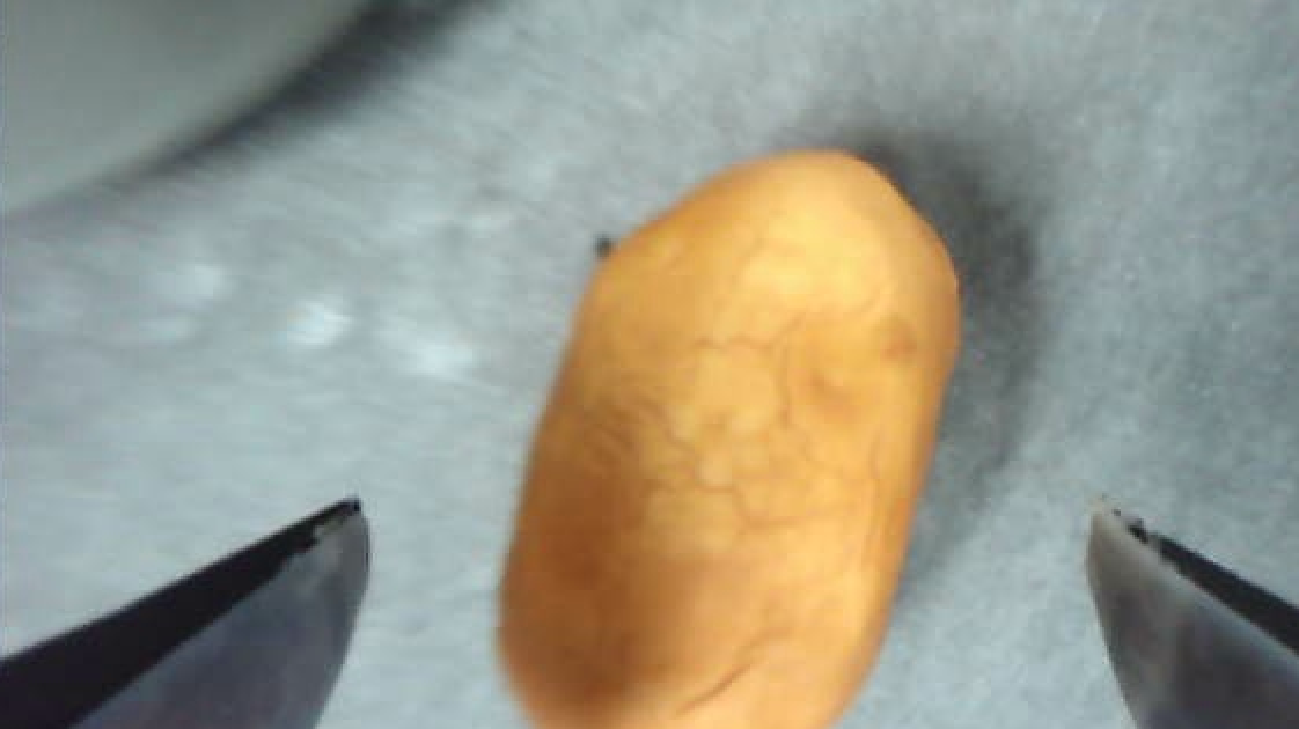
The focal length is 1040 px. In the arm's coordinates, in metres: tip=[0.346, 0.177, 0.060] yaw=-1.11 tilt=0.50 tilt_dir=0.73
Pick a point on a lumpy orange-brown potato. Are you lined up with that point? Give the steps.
Lumpy orange-brown potato: pixel (739, 424)
Going straight down, the gripper lands at: (749, 528)
Gap right in the image ≈ 0.000 m
Gap up in the image ≈ 0.013 m
Image right, in the arm's axes = (cos(yaw), sin(yaw)) = (cos(-1.11), sin(-1.11)) = (0.445, -0.896)
Image up, in the arm's axes = (-sin(yaw), cos(yaw)) = (0.896, 0.445)
Move = gap right · image right + gap up · image up = 0.000 · (0.445, -0.896) + 0.013 · (0.896, 0.445) = (0.012, 0.006) m
Goal = tip + move = (0.346, 0.177) + (0.012, 0.006) = (0.358, 0.183) m
Distance to move = √(0.012² + 0.006²) = 0.013 m
Lined up (within 0.02 m)? 0.013 < 0.02, so yes
